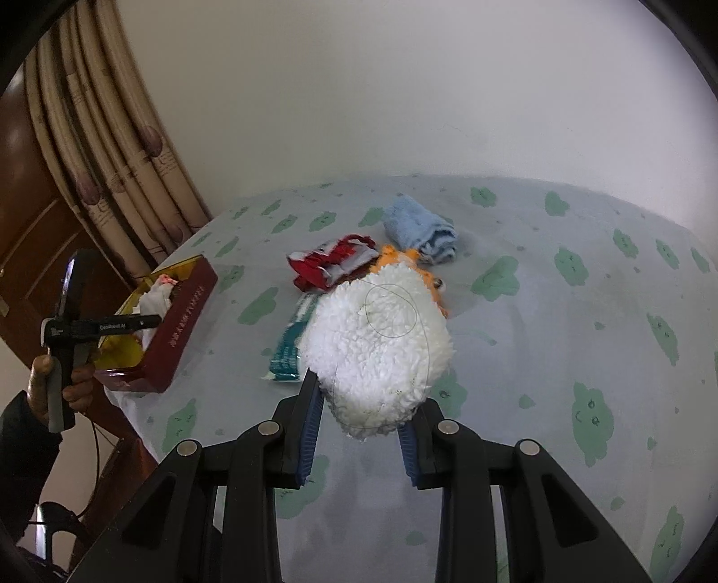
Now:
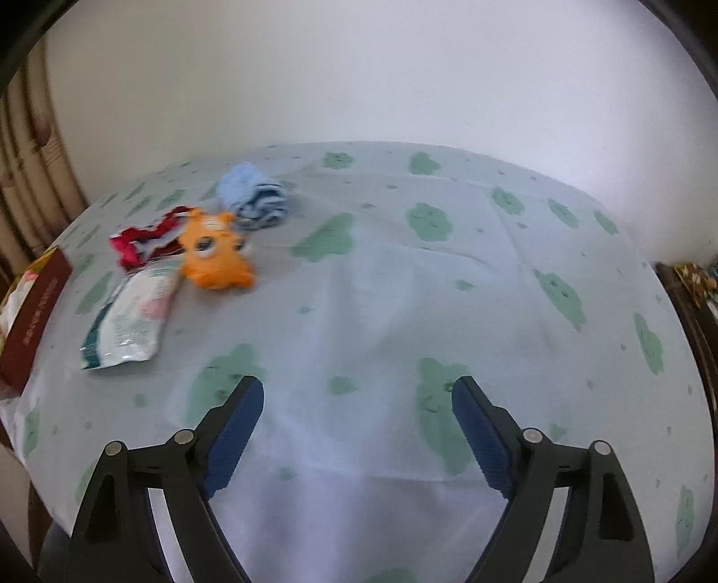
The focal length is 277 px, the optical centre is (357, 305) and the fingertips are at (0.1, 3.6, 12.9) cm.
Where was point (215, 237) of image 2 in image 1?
[417, 275]
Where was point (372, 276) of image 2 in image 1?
[537, 315]
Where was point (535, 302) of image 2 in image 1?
[646, 340]
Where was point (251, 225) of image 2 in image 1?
[431, 261]
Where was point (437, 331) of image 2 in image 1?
[583, 363]
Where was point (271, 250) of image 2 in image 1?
[452, 287]
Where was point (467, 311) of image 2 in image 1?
[602, 348]
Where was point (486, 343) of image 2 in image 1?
[613, 373]
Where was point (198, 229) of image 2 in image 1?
[396, 265]
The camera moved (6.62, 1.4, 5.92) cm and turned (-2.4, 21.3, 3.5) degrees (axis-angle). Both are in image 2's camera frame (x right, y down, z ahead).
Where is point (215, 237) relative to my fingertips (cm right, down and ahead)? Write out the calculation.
In image 1: (417, 275)
Lens distortion: too large to triangulate
Estimated depth: about 17.8 cm
Right of the camera: about -10.3 cm
Down from the camera: about -5.0 cm
Offset = (right, down, depth) - fingertips = (-10.3, -5.0, 17.8) - (0.1, 3.6, 12.9) = (-10.4, -8.6, 4.9) cm
Would the fingertips close on that exact spot? no
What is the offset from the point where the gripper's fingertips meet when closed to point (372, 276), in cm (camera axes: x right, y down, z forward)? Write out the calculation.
In image 1: (537, 315)
Lens distortion: too large to triangulate
Estimated depth: about 20.6 cm
Right of the camera = (x - centre x) * depth / focal length = (372 - 357) * 20.6 / 277 = 1.1 cm
Down from the camera = (y - centre y) * depth / focal length = (276 - 305) * 20.6 / 277 = -2.2 cm
Offset = (right, down, depth) - fingertips = (1.1, -2.2, 20.6) - (0.1, 3.6, 12.9) = (1.0, -5.8, 7.7) cm
Would the fingertips close on that exact spot? no
